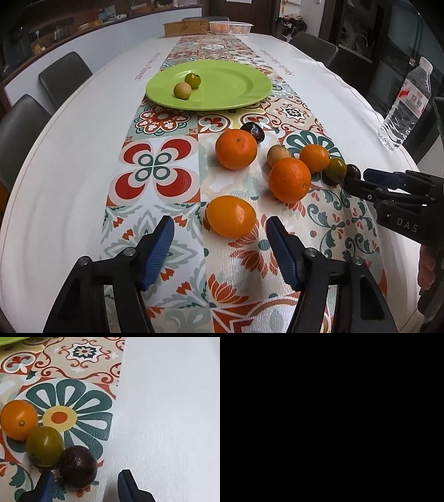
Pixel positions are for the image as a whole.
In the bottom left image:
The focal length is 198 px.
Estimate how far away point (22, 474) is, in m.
0.140
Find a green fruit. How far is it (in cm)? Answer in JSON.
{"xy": [45, 446], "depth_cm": 12.8}
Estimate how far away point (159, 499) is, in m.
0.126
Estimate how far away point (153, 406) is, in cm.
17.0
